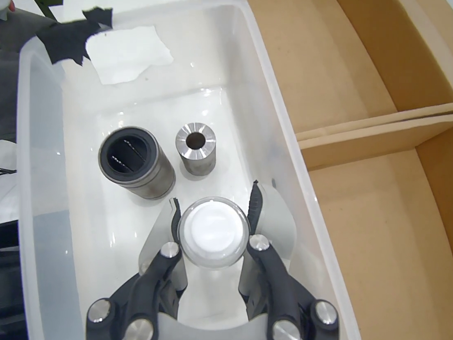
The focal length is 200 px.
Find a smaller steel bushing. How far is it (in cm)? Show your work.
Location: (196, 149)
Edges: (177, 149), (215, 149)
Apparent size = 215 - 177 = 38 px
Real size ≈ 3.6 cm
Depth = focal length * real size / apparent size = 200 * 3.6 / 38 = 18.9 cm
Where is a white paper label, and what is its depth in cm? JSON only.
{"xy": [130, 53], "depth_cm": 18.3}
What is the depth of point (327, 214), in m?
0.220
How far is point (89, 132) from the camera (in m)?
0.237
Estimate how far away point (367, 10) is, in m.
0.242
